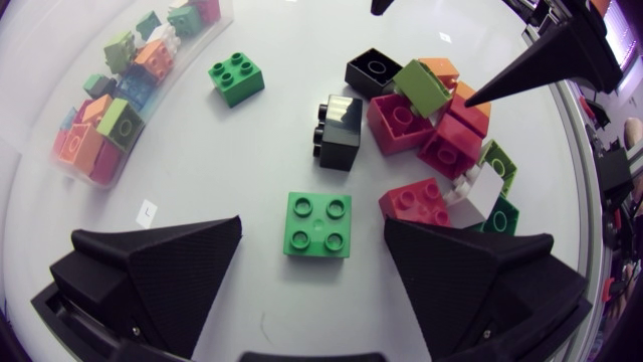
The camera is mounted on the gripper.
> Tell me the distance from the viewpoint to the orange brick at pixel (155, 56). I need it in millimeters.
133 millimeters.
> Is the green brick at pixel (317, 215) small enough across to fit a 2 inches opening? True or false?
True.
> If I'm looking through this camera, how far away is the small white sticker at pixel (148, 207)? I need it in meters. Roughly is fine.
0.13 meters.
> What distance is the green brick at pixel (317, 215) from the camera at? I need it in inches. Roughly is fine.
4 inches.
